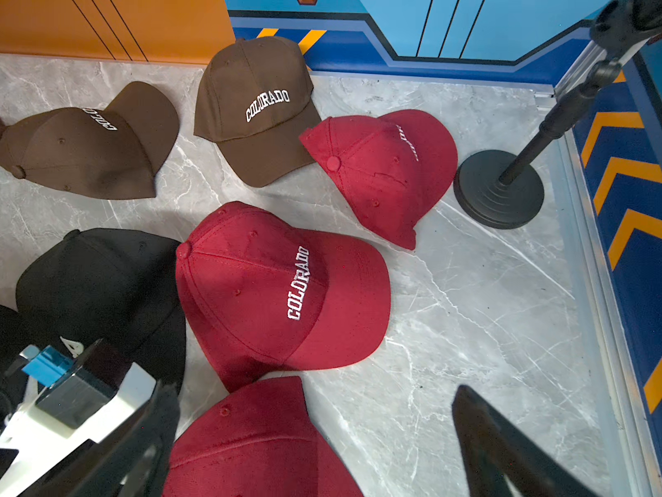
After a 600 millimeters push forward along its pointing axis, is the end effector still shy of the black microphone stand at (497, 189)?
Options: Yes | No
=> No
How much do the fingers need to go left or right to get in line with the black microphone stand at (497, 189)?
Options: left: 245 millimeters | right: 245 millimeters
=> right: 245 millimeters
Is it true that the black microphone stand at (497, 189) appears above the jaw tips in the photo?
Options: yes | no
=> yes
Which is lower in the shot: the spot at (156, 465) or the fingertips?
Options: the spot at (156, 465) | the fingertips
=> the spot at (156, 465)
